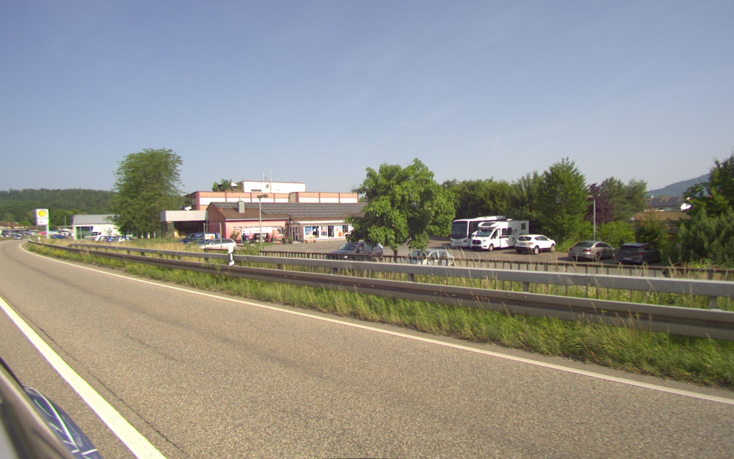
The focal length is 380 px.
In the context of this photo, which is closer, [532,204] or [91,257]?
[91,257]

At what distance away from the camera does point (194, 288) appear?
10.8 meters

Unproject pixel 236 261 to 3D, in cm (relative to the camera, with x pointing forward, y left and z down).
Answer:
(1082, 356, 90)

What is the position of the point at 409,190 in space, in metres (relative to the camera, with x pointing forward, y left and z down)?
(16.73, -2.11, -1.59)

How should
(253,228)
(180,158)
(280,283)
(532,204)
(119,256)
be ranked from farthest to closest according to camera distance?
1. (180,158)
2. (253,228)
3. (532,204)
4. (119,256)
5. (280,283)

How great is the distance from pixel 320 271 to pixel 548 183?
31.8 m

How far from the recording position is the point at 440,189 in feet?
55.1

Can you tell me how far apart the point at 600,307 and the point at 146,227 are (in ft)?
227

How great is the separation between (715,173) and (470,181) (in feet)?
100

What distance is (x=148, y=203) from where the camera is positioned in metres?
65.2

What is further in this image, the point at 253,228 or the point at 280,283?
the point at 253,228

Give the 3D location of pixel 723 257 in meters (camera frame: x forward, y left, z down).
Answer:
(11.90, -11.29, 0.91)

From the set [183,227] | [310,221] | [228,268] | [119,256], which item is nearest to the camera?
[228,268]

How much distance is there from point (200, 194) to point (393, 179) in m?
66.0

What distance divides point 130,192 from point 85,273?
57.1 meters

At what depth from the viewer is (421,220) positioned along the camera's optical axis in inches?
667

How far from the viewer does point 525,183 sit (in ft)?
143

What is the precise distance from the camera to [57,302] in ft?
28.4

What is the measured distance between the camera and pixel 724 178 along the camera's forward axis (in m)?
23.3

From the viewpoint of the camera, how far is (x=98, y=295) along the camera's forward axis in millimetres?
9766

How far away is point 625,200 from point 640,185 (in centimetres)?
506

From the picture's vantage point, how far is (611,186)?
74350 millimetres

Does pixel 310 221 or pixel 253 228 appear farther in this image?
pixel 310 221
